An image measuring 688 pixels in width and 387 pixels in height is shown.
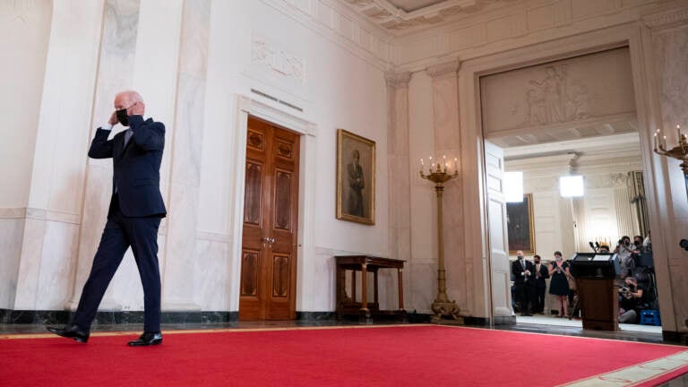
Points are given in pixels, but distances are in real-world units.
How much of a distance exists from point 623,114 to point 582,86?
2.51 ft

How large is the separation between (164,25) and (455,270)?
18.2 ft

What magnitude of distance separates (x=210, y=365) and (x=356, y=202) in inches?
245

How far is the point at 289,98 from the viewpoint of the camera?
25.3ft

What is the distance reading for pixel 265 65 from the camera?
290 inches

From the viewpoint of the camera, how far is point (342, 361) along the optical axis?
2865 mm

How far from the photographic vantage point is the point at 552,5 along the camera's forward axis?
841cm

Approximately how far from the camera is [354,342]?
4.02 metres

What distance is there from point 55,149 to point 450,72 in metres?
6.29

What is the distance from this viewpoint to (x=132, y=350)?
9.66 feet

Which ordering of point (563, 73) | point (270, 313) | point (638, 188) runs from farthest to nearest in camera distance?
point (638, 188) > point (563, 73) > point (270, 313)

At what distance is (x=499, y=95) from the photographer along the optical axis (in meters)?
8.98

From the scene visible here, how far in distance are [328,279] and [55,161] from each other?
13.3 ft

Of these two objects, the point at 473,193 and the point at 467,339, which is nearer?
the point at 467,339

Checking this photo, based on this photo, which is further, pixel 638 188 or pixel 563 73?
pixel 638 188

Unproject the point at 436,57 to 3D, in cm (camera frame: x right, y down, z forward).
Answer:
(161, -236, 940)

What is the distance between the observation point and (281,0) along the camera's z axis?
7738 mm

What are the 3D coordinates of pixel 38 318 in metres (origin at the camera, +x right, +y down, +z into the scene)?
(-2.68, 1.10, 4.75)

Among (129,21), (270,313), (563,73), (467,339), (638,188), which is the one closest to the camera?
(467,339)

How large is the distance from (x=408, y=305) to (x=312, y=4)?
506cm

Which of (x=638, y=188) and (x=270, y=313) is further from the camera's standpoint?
(x=638, y=188)

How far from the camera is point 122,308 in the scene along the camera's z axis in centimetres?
527

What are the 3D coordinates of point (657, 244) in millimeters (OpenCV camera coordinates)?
(4048, 654, 6996)
